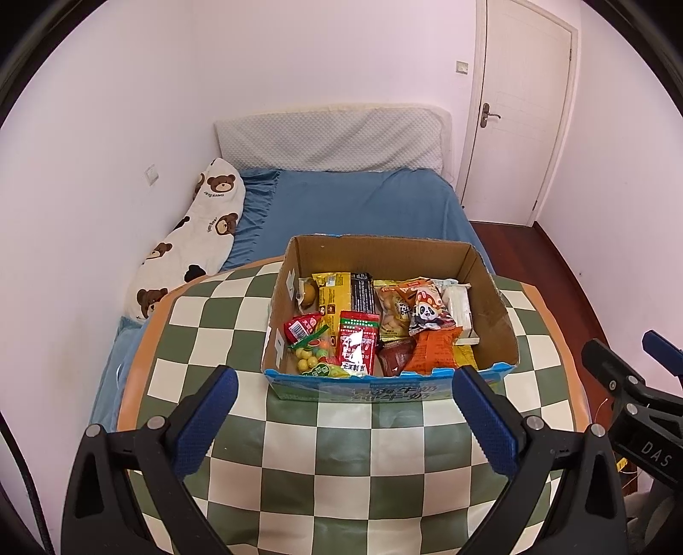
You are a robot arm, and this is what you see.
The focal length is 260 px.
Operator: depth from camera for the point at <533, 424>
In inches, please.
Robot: 2.4in.
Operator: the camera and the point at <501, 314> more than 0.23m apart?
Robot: Yes.
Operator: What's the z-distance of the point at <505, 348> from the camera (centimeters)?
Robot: 32.9cm.
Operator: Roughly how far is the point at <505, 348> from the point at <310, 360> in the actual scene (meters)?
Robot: 0.287m.
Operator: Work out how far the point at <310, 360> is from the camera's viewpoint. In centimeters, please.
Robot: 35.9cm.
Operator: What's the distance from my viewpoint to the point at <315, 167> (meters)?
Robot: 1.574m.
